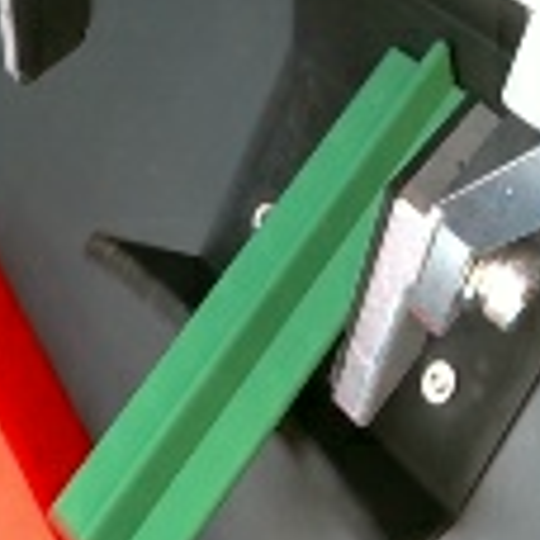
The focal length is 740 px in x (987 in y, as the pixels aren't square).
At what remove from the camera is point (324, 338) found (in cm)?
20.8

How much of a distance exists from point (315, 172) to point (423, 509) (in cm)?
8.4

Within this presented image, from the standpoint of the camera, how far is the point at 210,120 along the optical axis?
30.7 centimetres

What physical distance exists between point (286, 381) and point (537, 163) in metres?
0.113

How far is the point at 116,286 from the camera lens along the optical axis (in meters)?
0.322

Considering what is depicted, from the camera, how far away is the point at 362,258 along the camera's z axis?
0.217 meters

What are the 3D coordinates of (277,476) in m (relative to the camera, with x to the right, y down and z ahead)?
(0.002, 0.059, 0.285)

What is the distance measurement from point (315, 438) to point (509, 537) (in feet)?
0.246

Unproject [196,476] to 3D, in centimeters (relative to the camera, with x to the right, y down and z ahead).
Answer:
(-1.9, 4.1, 19.4)

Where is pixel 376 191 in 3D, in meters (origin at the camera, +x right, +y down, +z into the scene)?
(0.030, -0.017, 0.225)

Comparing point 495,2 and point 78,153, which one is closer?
point 495,2

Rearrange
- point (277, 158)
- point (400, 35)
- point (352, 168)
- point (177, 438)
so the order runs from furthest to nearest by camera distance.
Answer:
1. point (277, 158)
2. point (400, 35)
3. point (352, 168)
4. point (177, 438)

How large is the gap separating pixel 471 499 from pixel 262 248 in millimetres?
99

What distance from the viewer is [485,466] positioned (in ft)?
0.816

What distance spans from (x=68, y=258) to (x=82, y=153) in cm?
3.6

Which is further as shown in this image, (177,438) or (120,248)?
(120,248)

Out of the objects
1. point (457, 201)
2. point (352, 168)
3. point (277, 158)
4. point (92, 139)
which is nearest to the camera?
point (457, 201)

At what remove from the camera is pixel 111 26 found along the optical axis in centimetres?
33.2

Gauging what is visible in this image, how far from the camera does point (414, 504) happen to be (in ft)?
0.769

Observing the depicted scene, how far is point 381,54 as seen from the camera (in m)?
0.258

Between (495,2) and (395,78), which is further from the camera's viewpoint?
(495,2)

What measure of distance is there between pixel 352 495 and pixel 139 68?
180 mm

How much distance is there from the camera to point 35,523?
0.888 feet
